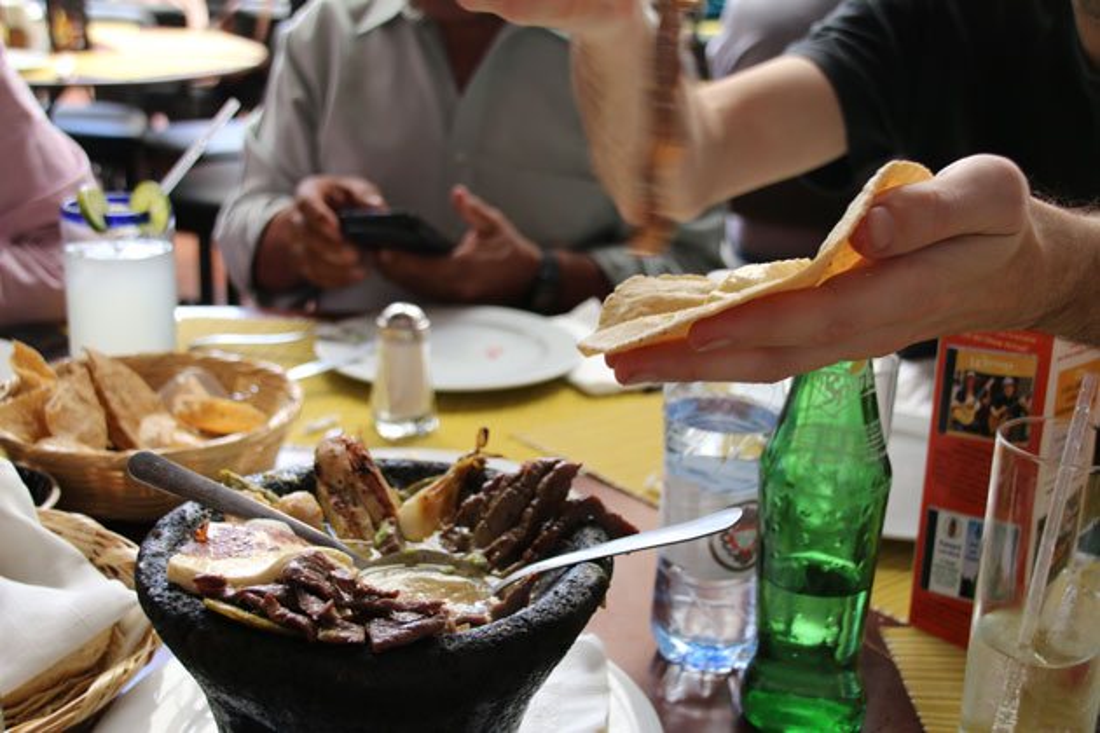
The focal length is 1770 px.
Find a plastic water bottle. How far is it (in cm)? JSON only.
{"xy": [706, 487], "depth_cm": 94.3}
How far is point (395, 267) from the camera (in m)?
1.608
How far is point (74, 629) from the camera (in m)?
0.840
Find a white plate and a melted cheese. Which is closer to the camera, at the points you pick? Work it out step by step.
White plate: at (472, 348), depth ≈ 142.7 cm
Melted cheese: at (241, 554), depth ≈ 76.7 cm
Comparison: 76.7 < 142.7
Closer to the camera: melted cheese
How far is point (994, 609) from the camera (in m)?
0.866
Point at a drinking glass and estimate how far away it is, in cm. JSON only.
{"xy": [117, 281], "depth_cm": 128.1}
